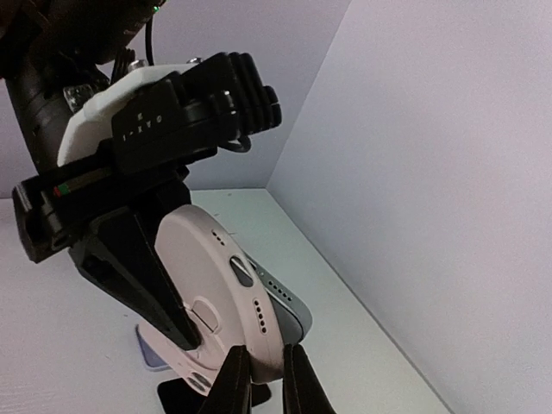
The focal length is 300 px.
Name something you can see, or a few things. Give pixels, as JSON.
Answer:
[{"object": "grey phone", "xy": [289, 310]}]

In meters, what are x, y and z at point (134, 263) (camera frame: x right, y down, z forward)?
(-0.058, 0.024, 0.116)

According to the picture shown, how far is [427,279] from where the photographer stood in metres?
0.501

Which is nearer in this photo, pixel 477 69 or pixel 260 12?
pixel 477 69

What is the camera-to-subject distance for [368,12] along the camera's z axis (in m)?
0.542

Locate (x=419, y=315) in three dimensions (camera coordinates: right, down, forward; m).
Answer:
(0.296, 0.213, 0.510)

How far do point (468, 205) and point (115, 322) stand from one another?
59.3 cm

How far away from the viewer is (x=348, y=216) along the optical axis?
640mm

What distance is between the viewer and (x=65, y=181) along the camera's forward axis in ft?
0.330

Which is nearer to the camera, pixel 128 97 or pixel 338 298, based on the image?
pixel 128 97

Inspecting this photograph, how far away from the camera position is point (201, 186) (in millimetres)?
710

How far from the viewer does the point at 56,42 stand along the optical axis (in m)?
0.112

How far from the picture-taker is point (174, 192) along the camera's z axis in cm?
13.8

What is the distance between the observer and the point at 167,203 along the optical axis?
0.433 ft

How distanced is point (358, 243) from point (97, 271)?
22.31 inches

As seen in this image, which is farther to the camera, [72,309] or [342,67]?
[342,67]

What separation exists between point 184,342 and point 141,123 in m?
0.107

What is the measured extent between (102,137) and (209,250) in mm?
65
